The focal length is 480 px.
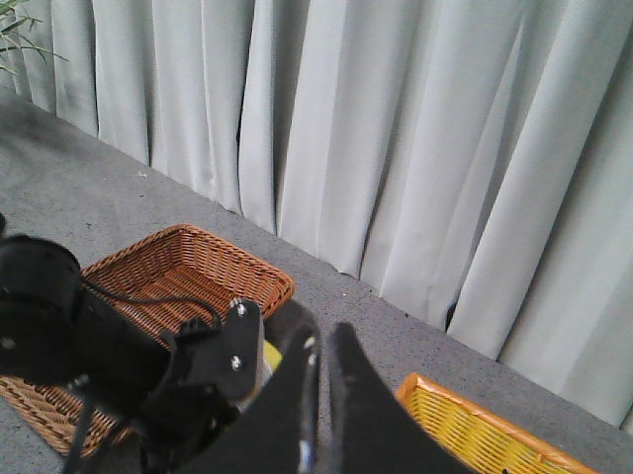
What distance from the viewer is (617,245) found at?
1.743 feet

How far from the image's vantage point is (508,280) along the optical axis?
61.6cm

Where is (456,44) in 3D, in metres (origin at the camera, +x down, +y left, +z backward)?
(-0.198, -0.148, -0.530)

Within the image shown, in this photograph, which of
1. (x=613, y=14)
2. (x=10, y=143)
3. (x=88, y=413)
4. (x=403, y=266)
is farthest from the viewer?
(x=10, y=143)

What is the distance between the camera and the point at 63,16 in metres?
0.996

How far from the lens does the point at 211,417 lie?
34.5 centimetres

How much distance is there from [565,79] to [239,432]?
0.516 m

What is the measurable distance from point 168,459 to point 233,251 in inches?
15.62

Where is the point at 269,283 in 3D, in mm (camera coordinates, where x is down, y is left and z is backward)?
(81, 72, -685)

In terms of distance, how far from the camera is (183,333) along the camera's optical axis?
0.359m

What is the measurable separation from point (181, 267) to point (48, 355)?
1.628 ft

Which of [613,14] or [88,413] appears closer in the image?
[88,413]

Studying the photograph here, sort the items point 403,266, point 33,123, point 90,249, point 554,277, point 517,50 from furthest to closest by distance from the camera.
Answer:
1. point 33,123
2. point 90,249
3. point 403,266
4. point 554,277
5. point 517,50

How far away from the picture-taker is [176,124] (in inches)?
36.43

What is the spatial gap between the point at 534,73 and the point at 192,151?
617mm

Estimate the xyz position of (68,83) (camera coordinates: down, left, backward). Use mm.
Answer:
(-324, 568, -1102)

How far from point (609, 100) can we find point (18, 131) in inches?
45.42

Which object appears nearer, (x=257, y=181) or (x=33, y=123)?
(x=257, y=181)

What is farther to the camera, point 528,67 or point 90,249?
point 90,249

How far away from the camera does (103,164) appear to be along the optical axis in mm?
1022

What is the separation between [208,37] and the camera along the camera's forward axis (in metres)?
0.751

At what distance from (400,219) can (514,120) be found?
0.634 feet

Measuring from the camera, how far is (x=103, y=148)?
108.3cm
